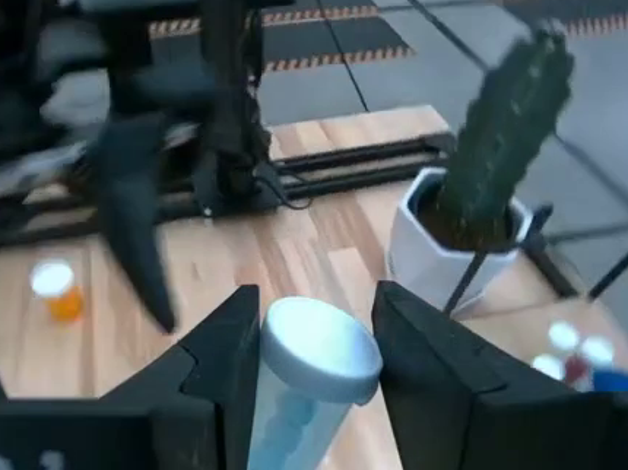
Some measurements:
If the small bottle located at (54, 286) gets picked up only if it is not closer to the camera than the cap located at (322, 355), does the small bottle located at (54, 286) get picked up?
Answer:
Yes.
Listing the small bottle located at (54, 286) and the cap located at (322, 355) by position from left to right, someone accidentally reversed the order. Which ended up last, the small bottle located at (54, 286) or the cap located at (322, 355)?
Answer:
The small bottle.
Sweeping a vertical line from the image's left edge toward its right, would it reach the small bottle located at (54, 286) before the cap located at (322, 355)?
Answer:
Yes.
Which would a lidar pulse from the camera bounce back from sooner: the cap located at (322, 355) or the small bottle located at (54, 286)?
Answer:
The cap.
